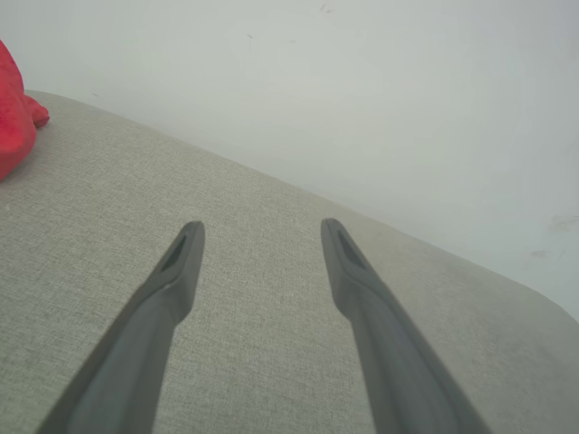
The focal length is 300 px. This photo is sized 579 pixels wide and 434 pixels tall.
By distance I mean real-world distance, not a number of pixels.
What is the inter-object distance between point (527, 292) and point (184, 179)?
67.2 centimetres

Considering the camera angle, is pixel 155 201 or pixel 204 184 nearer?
pixel 155 201

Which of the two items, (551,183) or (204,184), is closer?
(204,184)

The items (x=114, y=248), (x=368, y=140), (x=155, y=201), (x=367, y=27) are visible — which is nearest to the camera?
(x=114, y=248)

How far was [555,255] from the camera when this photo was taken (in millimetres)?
773

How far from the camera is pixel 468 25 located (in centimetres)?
50.5

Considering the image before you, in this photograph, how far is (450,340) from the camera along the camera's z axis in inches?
13.06

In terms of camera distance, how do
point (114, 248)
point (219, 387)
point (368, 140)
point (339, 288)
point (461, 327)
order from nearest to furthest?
1. point (339, 288)
2. point (219, 387)
3. point (114, 248)
4. point (461, 327)
5. point (368, 140)

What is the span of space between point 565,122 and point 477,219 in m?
0.261

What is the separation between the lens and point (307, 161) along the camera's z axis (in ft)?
2.143

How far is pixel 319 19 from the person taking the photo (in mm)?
506

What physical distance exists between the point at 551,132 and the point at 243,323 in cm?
72.9

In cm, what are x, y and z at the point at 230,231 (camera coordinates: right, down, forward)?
(-6.3, 1.5, 31.3)

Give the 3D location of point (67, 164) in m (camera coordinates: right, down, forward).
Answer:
(-0.230, -0.055, 0.289)

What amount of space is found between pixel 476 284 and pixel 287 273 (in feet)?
1.155

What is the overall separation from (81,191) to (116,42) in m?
0.431

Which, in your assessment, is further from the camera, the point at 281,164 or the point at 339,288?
the point at 281,164

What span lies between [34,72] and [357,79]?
665 mm

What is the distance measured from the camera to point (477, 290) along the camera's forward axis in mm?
465

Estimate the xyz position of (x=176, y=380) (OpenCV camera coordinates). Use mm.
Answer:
(-73, 106, 188)

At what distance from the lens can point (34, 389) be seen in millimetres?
153

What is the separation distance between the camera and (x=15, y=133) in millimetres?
232

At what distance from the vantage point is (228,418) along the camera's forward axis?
187 millimetres
